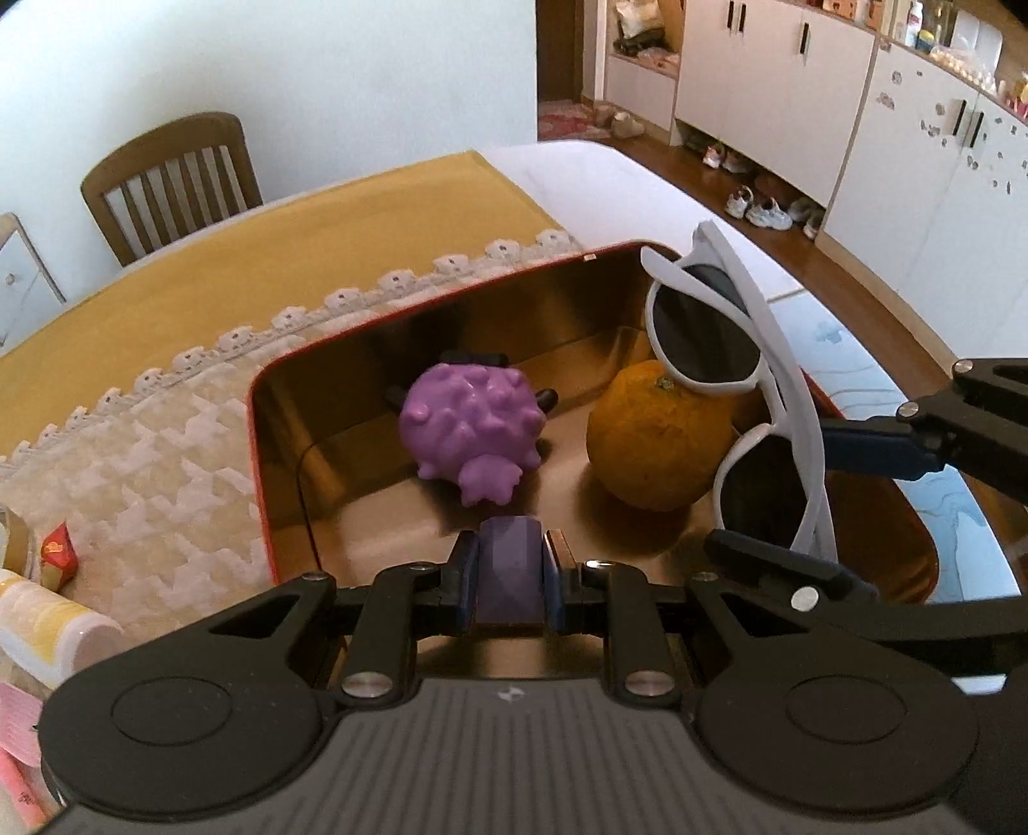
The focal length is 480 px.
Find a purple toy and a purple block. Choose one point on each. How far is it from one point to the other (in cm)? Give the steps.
Purple toy: at (473, 424), depth ≈ 15.5 cm
Purple block: at (508, 540), depth ≈ 14.7 cm
Offset across the image ≈ 3.8 cm
Depth offset = 15.5 - 14.7 = 0.8 cm
Distance = √(offset across the image² + depth offset²) = √(3.8² + 0.8²) = 3.9 cm
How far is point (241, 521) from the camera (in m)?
0.189
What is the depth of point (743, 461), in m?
0.136
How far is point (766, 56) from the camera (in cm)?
127.3
